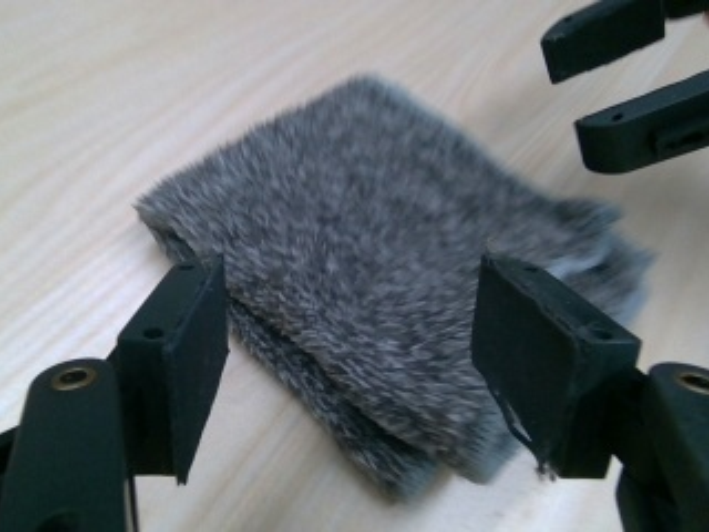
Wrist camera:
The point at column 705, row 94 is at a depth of 14.8 cm.
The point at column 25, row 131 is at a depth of 20.9 cm.
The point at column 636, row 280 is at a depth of 20.4 cm.
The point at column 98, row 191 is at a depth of 19.8 cm.
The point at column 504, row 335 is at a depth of 9.4 cm.
